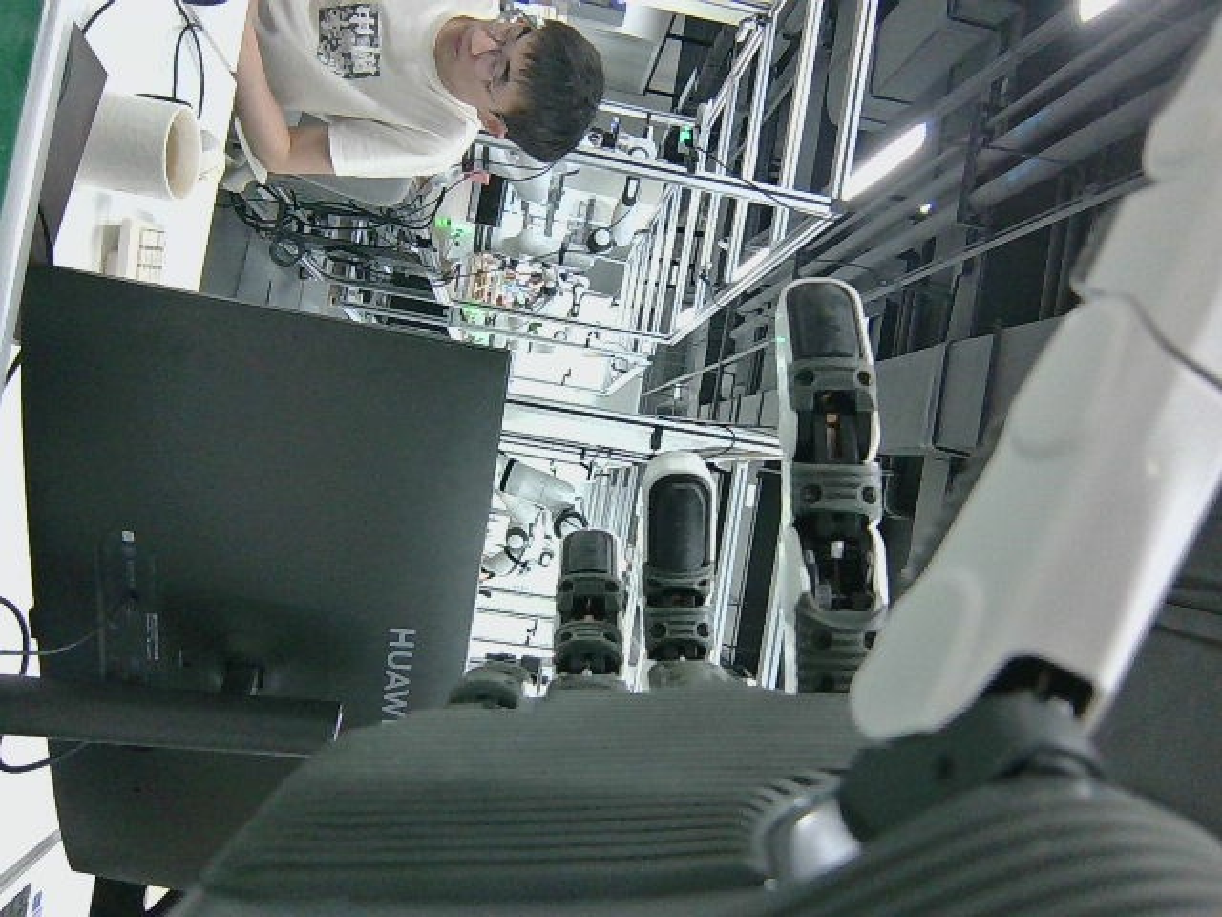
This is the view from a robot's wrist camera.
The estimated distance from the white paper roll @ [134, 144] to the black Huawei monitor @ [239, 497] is 36.7 centimeters.
